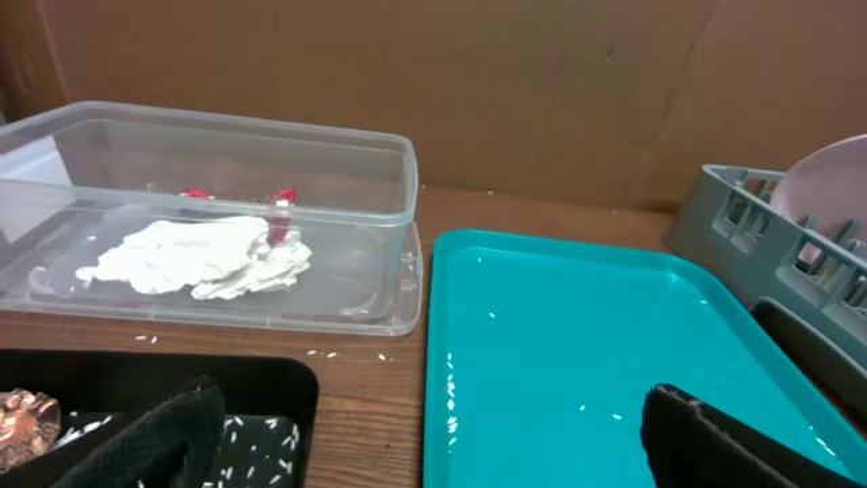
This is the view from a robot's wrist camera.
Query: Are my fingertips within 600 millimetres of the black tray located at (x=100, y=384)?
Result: Yes
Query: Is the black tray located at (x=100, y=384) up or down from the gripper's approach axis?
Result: Down
